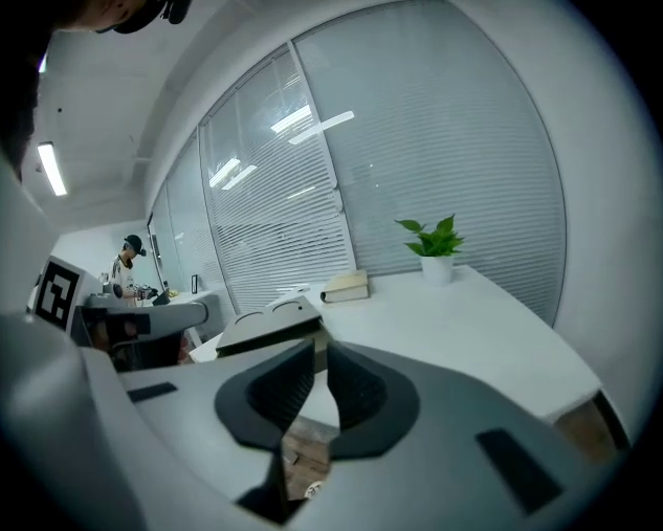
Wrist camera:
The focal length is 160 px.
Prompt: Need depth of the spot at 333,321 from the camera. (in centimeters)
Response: Roughly 40.4 cm.

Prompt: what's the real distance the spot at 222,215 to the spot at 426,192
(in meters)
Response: Roughly 1.290 m.

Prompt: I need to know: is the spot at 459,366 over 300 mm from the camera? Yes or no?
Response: No.

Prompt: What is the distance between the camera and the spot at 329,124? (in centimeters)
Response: Roughly 60.3 cm.

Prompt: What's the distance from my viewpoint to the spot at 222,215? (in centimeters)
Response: Roughly 101.0 cm.

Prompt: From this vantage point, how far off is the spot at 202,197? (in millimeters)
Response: Roughly 1039 mm.

